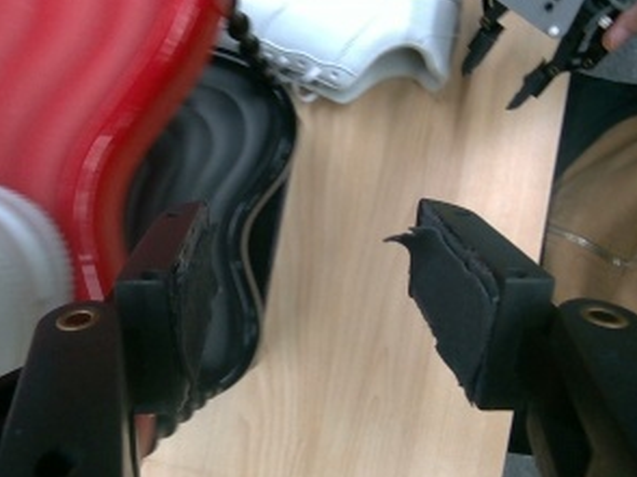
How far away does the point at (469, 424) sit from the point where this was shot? 457 mm
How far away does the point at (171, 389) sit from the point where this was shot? 81 mm
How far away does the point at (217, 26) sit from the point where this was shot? 180 mm
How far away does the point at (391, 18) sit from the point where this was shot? 396 mm
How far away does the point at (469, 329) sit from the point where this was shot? 88 mm
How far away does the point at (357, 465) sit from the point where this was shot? 467 mm
